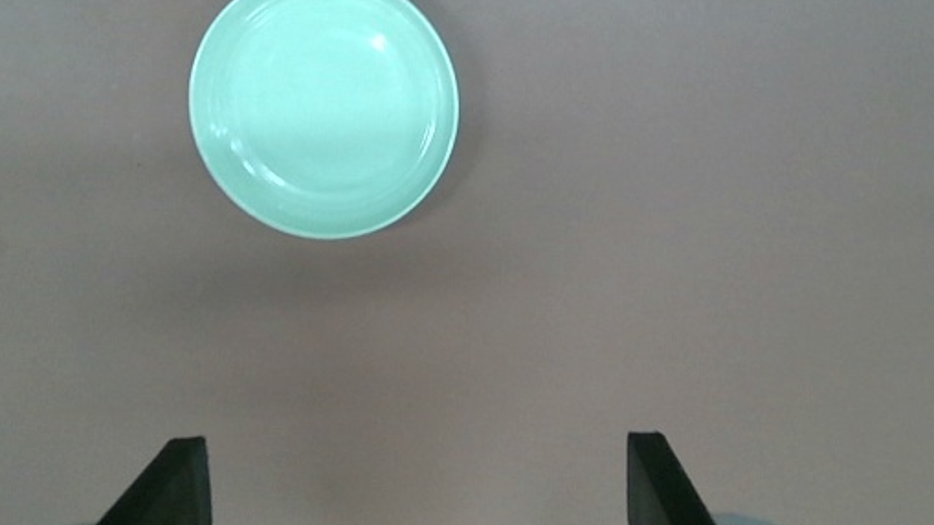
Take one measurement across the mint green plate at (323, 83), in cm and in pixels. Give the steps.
Physical size ~ 19.7 cm
Opposite edges: (189, 103), (457, 103)
Size in the image = 457 - 189 = 268 px
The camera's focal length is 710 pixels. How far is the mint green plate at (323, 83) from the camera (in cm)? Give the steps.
Depth = focal length * physical size / size in the image = 710 * 19.7 / 268 = 52.2 cm
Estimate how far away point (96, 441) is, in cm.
61.0
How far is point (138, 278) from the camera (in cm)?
57.8
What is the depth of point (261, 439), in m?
0.606
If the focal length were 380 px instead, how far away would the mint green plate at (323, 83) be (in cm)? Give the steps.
Depth = focal length * physical size / size in the image = 380 * 19.7 / 268 = 27.9 cm
